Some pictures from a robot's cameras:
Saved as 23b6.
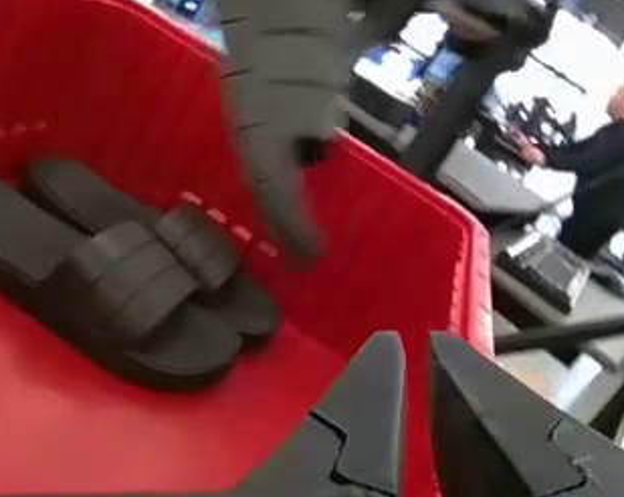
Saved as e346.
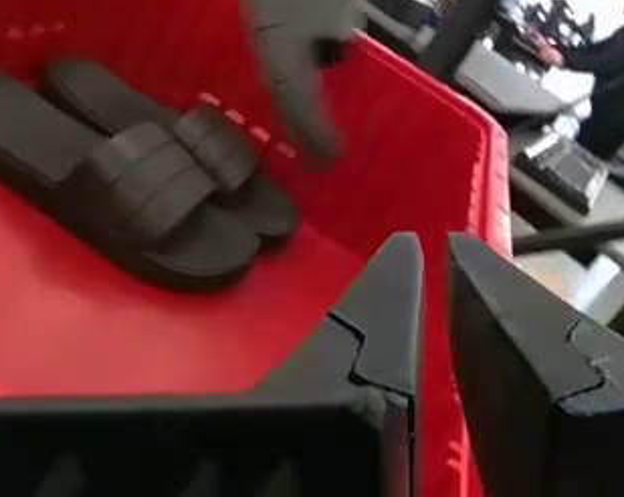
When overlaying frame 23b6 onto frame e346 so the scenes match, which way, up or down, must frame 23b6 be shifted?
up
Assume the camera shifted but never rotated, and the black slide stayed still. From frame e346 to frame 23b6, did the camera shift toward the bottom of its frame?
no
